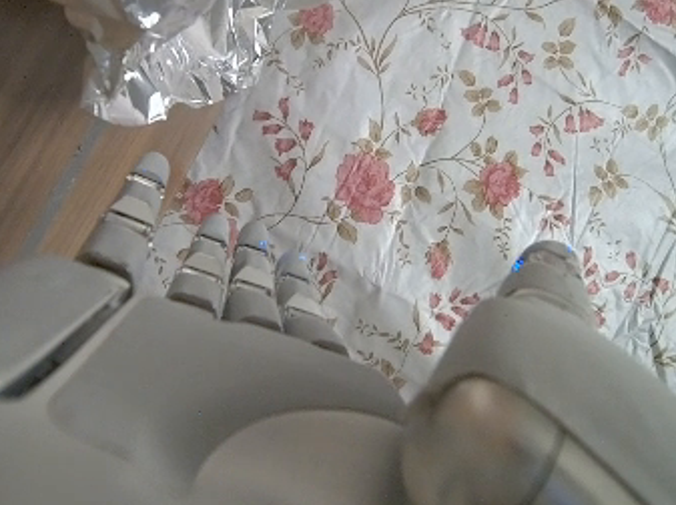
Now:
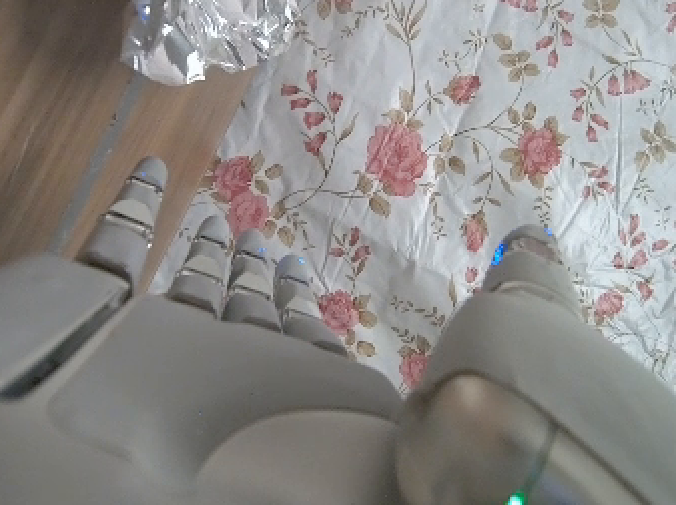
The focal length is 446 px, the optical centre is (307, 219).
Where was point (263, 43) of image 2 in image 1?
[232, 76]
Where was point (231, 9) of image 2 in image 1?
[200, 46]
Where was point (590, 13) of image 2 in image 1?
[549, 54]
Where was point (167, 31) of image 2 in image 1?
[129, 76]
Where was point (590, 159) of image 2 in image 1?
[548, 192]
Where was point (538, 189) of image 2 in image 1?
[498, 219]
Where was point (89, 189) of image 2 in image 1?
[52, 215]
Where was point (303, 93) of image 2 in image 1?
[275, 119]
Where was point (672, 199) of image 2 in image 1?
[623, 232]
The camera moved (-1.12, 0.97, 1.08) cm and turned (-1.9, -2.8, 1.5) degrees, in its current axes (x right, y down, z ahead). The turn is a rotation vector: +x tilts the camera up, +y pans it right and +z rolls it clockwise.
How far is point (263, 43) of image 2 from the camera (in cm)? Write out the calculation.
Same point in image 1: (232, 76)
Lens distortion: small, but non-square pixels can throw off triangulation
Estimated depth ≈ 31.7 cm
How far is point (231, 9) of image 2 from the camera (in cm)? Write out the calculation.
Same point in image 1: (200, 46)
Lens distortion: small, but non-square pixels can throw off triangulation
Estimated depth ≈ 28.1 cm
